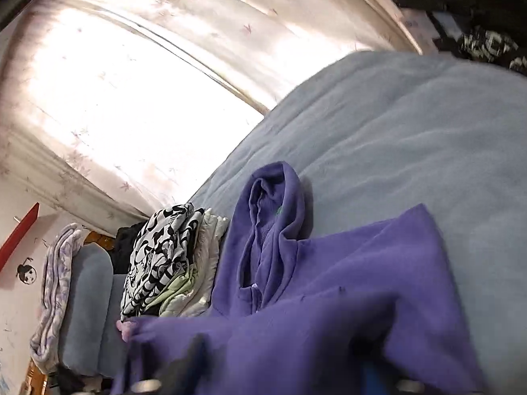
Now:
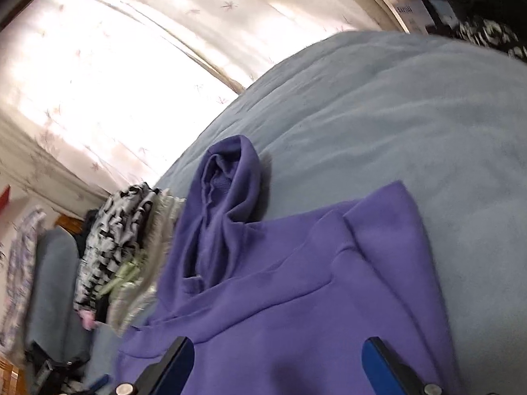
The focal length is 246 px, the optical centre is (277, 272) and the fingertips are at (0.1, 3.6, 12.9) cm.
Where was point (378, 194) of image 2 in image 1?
[405, 215]
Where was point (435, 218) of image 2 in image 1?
[450, 232]
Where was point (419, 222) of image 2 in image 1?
[439, 237]
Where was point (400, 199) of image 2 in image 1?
[423, 220]
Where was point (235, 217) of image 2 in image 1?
[288, 234]
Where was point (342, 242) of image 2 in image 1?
[382, 255]
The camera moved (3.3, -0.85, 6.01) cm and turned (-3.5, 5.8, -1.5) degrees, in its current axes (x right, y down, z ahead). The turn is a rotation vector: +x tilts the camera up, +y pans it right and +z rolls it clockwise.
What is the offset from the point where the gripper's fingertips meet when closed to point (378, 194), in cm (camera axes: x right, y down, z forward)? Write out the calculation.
Match in image 1: (405, 215)
Lens distortion: large, but it has little effect on this depth
With the camera's turn undone = (405, 215) rotated by (3.5, -5.8, 1.5) degrees = (378, 205)
Parallax in y = 205 - 194 = 11 px
Pixels from centre = 205 - 272 = -67 px
Depth = (focal length * move down - pixels from centre * move ahead) / parallax = (246 * (-0.85) - (-67) * 6.01) / 11 = (-209.1 - (-402.67)) / 11 = 193.57 / 11 = 17.6 cm
Right of the camera: about 7.9 cm
Down from the camera: about -6.2 cm
Offset = (right, down, depth) - fingertips = (7.9, -6.2, 17.6) - (0.1, 3.6, 12.9) = (7.8, -9.8, 4.7) cm
Between the fingers? no
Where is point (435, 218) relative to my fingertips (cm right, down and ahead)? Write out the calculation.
Match in image 1: (450, 232)
Lens distortion: too large to triangulate
Depth by eye: about 15.7 cm
Right of the camera: about 12.1 cm
Down from the camera: about -4.1 cm
Offset = (right, down, depth) - fingertips = (12.1, -4.1, 15.7) - (0.1, 3.6, 12.9) = (12.0, -7.7, 2.8) cm
Between the fingers? no
